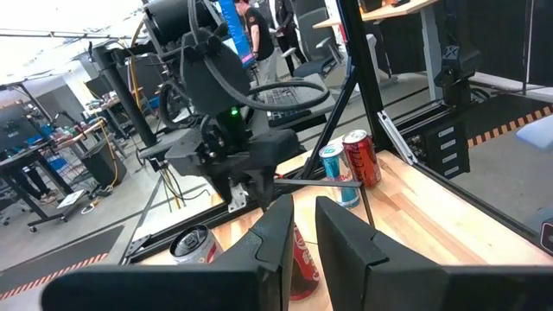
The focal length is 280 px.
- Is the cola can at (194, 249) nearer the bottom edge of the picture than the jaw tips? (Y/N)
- Y
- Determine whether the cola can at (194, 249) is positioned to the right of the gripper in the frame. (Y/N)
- N
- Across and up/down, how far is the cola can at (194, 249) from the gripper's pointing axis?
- left: 11.3 centimeters / down: 16.5 centimeters
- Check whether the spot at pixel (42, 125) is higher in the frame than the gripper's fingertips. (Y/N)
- Y
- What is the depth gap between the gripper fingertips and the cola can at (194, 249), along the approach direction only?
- 18.5 centimeters
